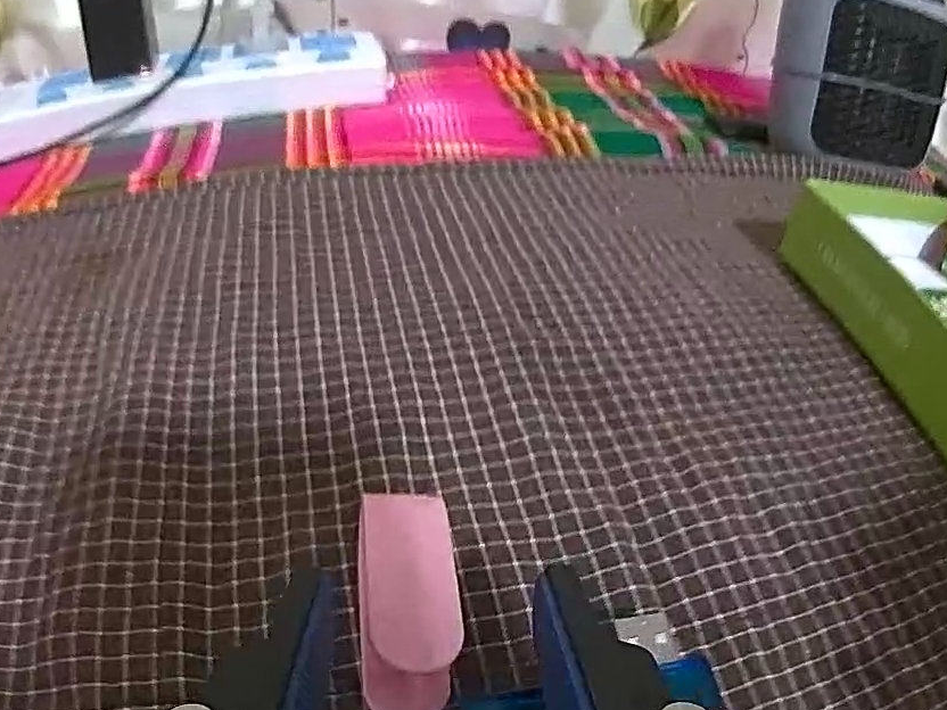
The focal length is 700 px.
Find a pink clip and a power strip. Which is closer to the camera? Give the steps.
Pink clip: pixel (408, 616), depth ≈ 12.3 cm
Power strip: pixel (313, 71), depth ≈ 34.3 cm
Depths: 12.3 < 34.3
Answer: pink clip
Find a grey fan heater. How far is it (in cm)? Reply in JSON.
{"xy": [863, 35], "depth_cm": 27.7}
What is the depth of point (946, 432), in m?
0.180
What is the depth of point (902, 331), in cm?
19.6
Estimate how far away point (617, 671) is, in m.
0.087
